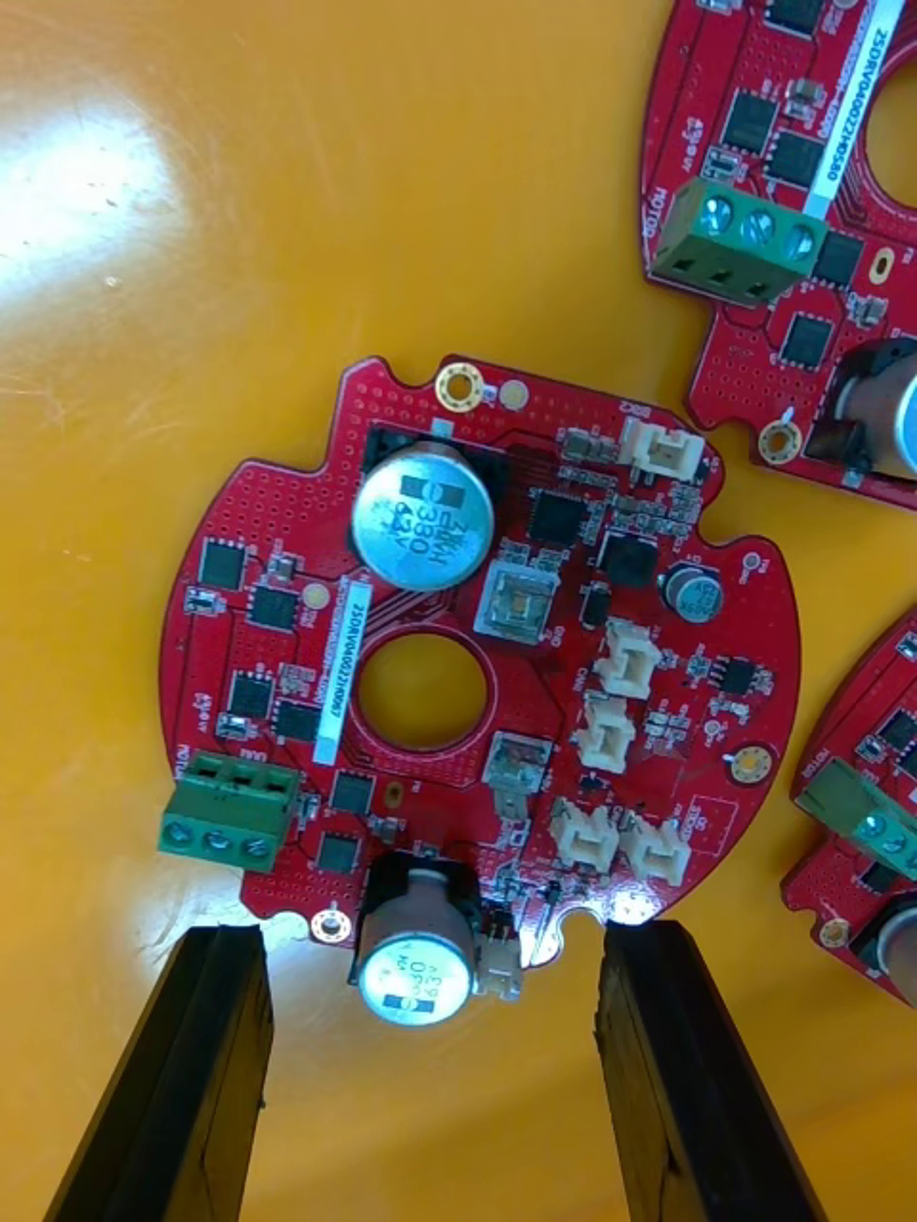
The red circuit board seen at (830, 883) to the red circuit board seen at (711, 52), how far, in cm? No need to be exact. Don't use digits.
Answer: thirteen centimetres
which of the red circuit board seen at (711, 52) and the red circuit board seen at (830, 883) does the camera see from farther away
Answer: the red circuit board seen at (830, 883)
